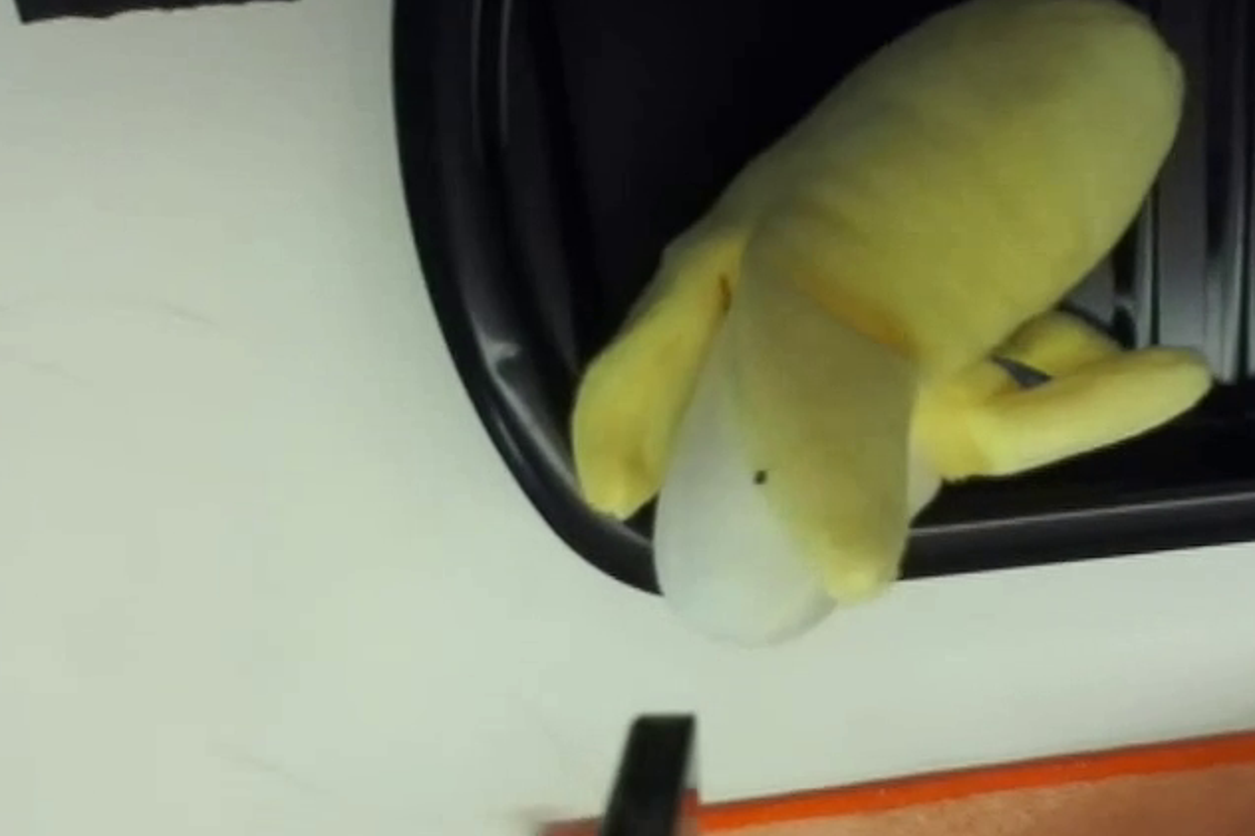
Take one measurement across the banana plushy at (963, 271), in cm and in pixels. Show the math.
Physical span ≈ 11.4 cm
Edges: (583, 497), (1170, 148)
Apparent span = √((1170 - 583)² + (497 - 148)²) = 683 px
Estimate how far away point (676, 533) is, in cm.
21.1
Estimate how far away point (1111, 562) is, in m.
0.307
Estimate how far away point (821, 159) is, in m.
0.223
